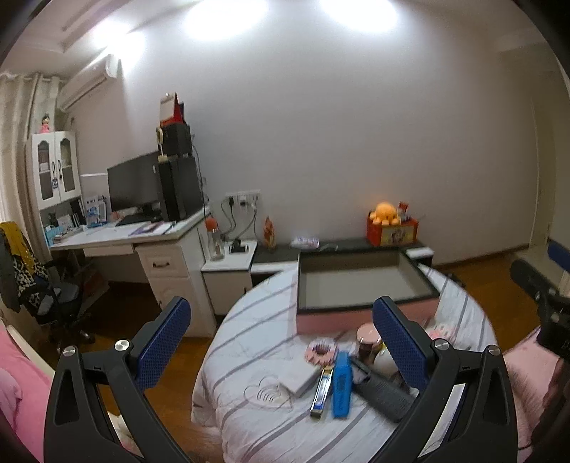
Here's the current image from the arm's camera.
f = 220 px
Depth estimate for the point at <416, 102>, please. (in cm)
Roughly 116.4 centimetres.

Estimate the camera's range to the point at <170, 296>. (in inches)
The camera is 44.7 inches from the point at <170, 296>.

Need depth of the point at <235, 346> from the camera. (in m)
About 0.347 metres.

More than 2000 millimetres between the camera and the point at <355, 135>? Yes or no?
No.

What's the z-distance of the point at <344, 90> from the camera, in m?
1.193 metres from the camera.

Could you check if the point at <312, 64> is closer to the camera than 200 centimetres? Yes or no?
Yes.

